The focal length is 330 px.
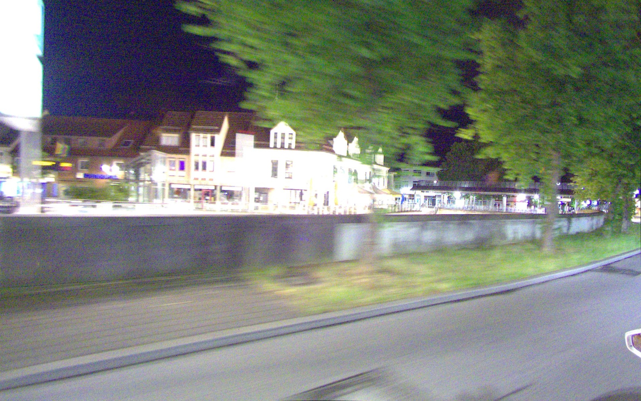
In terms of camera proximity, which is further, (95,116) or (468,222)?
(95,116)

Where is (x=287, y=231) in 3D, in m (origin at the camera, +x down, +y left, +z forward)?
(0.55, 0.72, 6.67)

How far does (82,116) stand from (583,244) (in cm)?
5267

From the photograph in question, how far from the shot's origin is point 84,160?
39.4 meters

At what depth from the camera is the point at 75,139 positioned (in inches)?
1563

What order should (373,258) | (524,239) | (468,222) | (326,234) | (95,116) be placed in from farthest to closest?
(95,116) → (524,239) → (468,222) → (326,234) → (373,258)

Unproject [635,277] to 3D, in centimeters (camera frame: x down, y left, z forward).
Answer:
(158, -690, 725)

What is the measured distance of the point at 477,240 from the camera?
10.7 metres

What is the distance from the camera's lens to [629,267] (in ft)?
27.2

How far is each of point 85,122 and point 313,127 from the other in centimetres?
4710

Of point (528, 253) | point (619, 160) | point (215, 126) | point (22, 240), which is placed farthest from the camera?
point (215, 126)

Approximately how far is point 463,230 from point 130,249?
350 inches

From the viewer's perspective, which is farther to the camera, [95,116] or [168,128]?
[95,116]

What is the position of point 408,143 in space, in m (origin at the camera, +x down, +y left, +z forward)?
(-1.05, -1.56, 6.05)

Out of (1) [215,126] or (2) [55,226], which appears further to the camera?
(1) [215,126]

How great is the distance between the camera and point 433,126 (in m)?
7.61

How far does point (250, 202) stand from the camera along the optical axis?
3858 cm

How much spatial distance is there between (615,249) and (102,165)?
151 ft

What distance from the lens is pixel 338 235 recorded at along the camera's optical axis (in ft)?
24.6

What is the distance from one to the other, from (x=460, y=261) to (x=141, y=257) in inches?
263

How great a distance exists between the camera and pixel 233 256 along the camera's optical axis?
6095 millimetres

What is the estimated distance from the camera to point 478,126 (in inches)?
425

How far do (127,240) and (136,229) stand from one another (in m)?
0.21
